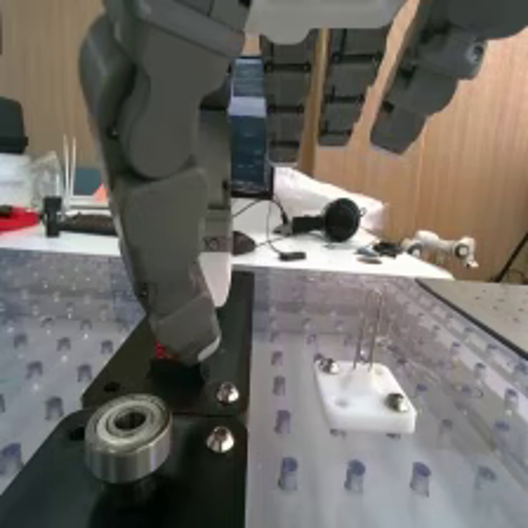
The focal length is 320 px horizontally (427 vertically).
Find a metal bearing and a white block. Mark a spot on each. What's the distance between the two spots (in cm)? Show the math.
Metal bearing: at (128, 439), depth ≈ 8.9 cm
White block: at (352, 399), depth ≈ 14.4 cm
Difference across the image ≈ 7.7 cm
Depth difference = 14.4 − 8.9 = 5.5 cm
Distance = √(difference across the image² + depth difference²) = √(7.7² + 5.5²) = 9.5 cm
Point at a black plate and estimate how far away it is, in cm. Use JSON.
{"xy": [239, 335], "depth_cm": 18.9}
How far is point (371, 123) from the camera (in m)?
2.484
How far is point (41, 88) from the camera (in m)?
2.577
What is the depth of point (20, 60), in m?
2.545
